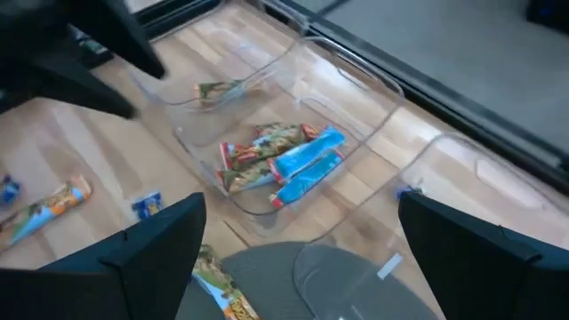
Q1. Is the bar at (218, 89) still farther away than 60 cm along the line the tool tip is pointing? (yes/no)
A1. no

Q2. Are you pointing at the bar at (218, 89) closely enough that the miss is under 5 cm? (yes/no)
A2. no

